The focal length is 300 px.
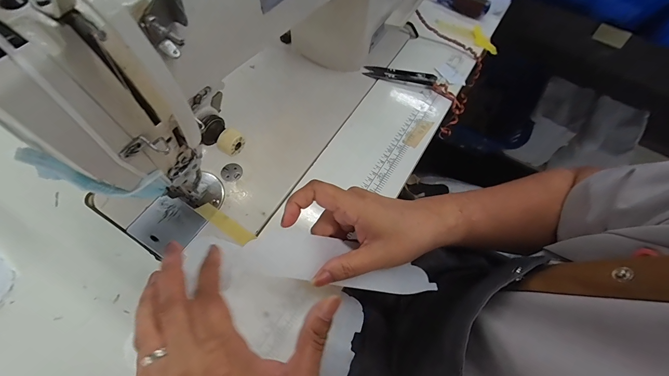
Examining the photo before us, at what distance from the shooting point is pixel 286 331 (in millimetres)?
282

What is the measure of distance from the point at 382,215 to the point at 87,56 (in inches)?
8.21

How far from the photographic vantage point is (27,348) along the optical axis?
0.857 ft

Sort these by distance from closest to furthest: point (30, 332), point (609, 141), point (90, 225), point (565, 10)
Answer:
point (30, 332) → point (90, 225) → point (565, 10) → point (609, 141)

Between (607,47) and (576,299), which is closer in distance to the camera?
(576,299)

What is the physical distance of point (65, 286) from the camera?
286 millimetres

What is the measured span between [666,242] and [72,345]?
0.457 meters

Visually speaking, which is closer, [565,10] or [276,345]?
[276,345]

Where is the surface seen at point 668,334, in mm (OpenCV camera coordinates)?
(177, 78, 158)

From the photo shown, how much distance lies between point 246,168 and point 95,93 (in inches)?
8.22

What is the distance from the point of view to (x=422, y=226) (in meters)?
0.258

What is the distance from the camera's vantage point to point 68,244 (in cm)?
30.3

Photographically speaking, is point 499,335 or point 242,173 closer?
point 499,335

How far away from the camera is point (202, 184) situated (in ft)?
1.109

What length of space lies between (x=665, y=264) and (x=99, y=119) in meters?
0.334

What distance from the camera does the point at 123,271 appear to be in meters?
0.296

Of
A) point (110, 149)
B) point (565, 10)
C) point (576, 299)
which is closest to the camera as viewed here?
point (110, 149)

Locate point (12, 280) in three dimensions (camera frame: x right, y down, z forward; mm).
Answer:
(-307, 88, 283)

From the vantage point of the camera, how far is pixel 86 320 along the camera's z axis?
0.274 m

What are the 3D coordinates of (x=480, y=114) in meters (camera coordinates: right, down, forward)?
(0.489, -0.246, 0.995)

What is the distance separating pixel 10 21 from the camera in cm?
12.8

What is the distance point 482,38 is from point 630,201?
1.175 feet

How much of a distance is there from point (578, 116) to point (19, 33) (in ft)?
3.544
